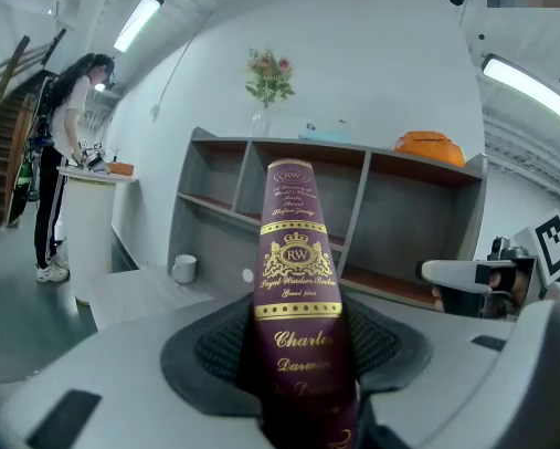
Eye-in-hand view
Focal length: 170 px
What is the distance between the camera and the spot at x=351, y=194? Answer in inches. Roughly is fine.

17 inches

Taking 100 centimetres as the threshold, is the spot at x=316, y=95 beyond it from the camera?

no

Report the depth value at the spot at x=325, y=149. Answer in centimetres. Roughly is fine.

36 centimetres

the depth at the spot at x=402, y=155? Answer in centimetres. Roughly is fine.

26 centimetres

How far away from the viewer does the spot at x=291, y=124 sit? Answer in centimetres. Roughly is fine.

51 centimetres

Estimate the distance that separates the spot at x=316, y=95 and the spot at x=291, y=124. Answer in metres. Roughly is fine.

0.14 metres

